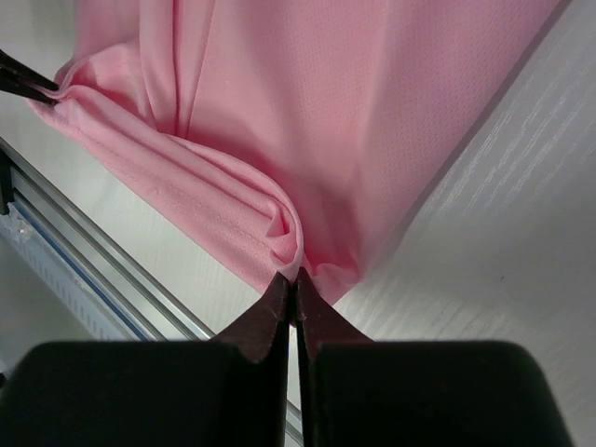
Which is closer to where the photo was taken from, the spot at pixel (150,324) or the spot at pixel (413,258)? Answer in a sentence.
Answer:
Between the spot at pixel (150,324) and the spot at pixel (413,258), the lens is nearest to the spot at pixel (413,258).
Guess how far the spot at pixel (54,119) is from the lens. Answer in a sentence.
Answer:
In this image, the depth of the spot at pixel (54,119) is roughly 20.7 cm.
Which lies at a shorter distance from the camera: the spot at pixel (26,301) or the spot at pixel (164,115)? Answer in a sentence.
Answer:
In the depth comparison of the spot at pixel (26,301) and the spot at pixel (164,115), the closer one is the spot at pixel (164,115).
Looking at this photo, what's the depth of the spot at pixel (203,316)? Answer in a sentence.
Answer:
Looking through the camera, the spot at pixel (203,316) is about 24.0 cm away.
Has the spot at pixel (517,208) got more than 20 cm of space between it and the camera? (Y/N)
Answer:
N
